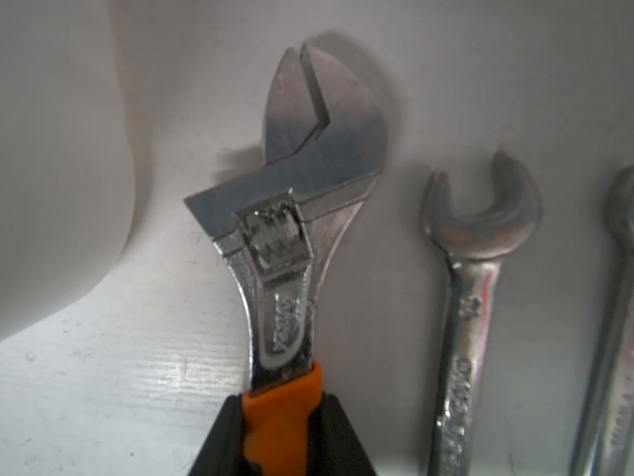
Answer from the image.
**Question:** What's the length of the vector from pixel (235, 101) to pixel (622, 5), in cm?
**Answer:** 10.2 cm

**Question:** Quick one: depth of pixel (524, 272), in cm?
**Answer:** 9.3 cm

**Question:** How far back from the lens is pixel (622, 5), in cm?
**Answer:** 8.7 cm

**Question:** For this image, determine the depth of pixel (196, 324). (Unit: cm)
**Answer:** 9.3 cm

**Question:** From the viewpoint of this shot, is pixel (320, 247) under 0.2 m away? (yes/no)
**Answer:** yes

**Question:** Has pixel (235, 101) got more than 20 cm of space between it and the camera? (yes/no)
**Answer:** no

